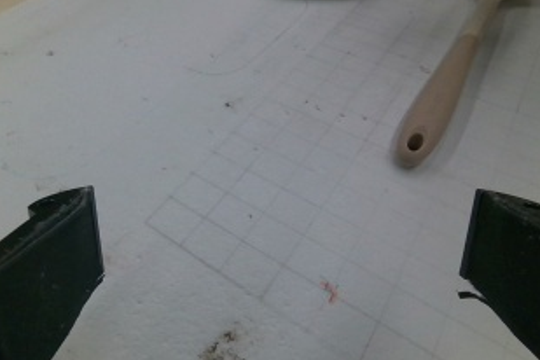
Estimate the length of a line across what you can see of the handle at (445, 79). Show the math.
Real size: about 2.0 cm
Endpoints: (434, 74), (462, 88)
Apparent size = sqrt((462 - 434)^2 + (88 - 74)^2) = 31 px
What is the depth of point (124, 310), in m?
0.169
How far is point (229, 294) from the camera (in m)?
0.173
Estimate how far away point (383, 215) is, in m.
0.198
